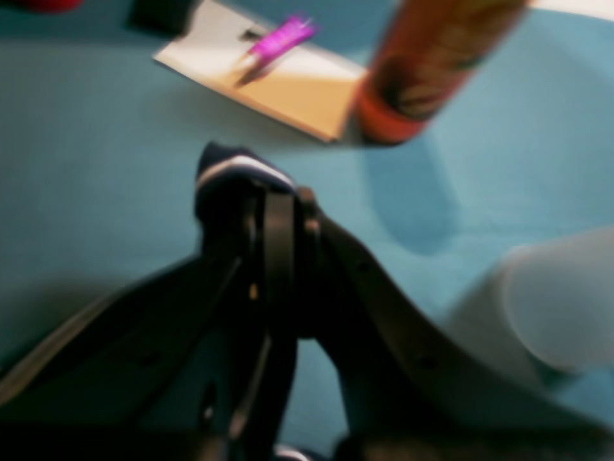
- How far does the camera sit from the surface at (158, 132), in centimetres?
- 22.3 cm
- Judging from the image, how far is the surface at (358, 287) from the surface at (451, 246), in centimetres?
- 19.7 cm
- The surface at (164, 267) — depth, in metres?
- 0.192 m
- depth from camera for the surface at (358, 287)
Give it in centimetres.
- 7.6 cm
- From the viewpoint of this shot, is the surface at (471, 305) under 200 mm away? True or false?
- false
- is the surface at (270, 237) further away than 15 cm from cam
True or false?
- false
